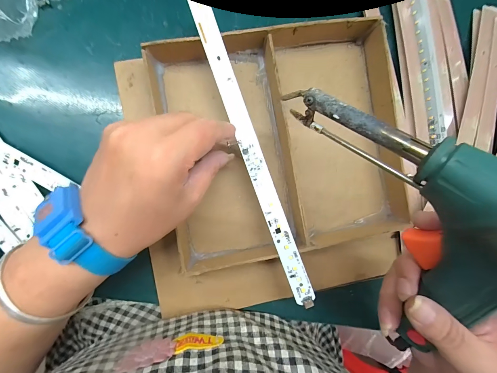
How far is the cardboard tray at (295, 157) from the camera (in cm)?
24.6
